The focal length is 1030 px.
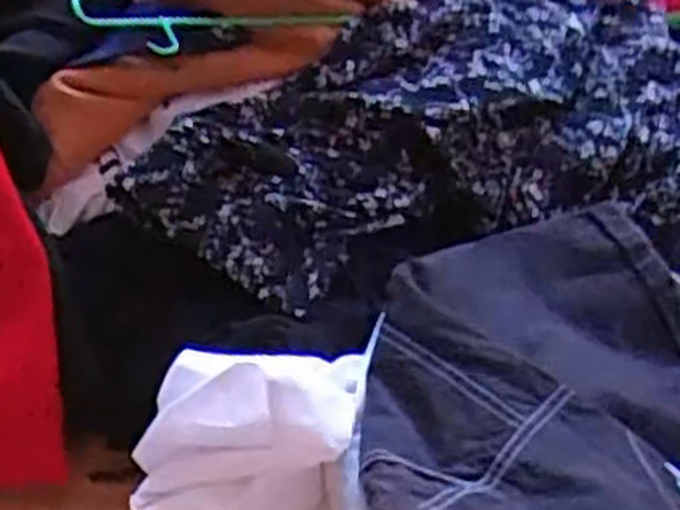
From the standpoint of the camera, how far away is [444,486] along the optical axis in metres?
0.562

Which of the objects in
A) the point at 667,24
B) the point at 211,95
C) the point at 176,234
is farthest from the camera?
the point at 667,24

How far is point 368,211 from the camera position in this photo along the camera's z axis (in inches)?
28.40

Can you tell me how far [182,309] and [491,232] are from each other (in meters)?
0.234

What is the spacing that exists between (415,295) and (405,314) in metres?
0.021

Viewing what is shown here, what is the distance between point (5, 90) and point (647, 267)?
457mm

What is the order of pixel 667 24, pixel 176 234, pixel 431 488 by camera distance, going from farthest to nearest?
pixel 667 24
pixel 176 234
pixel 431 488

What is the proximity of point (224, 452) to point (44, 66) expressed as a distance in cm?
31.2

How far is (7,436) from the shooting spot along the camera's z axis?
0.667 metres

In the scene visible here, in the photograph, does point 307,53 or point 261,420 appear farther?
point 307,53

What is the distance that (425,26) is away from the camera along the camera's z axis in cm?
79.0

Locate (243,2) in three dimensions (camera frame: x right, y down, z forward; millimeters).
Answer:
(-69, -179, 736)

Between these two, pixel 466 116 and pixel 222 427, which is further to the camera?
pixel 466 116

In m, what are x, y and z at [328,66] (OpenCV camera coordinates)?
(-0.008, -0.136, 0.752)

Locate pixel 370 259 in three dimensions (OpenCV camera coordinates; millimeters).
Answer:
(21, 3, 708)

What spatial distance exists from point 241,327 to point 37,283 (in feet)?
0.457

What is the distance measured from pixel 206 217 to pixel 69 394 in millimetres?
155

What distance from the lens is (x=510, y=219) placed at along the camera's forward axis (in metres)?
0.768

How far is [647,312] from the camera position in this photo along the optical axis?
71.0 cm

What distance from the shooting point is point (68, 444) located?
70.0 cm

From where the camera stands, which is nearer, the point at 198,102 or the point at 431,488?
the point at 431,488

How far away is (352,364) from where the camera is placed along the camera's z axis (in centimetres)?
65.8

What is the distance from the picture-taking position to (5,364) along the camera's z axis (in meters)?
0.663
